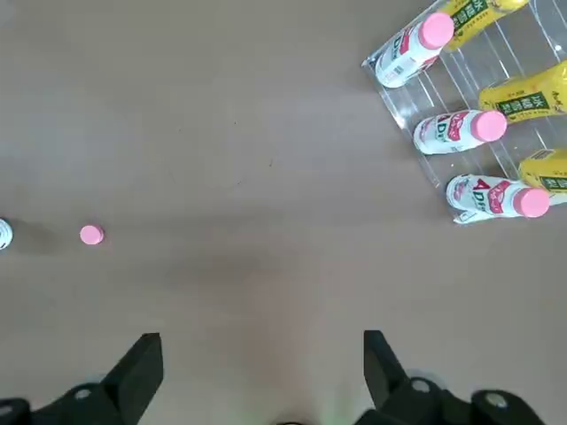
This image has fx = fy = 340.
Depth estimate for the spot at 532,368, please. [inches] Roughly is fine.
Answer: 28in
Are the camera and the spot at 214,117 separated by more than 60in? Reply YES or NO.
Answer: NO
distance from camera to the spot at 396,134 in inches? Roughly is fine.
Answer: 25in
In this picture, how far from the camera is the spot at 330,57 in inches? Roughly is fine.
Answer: 24in
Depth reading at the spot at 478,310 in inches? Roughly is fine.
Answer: 27in
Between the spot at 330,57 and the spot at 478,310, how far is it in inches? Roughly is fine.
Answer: 23in
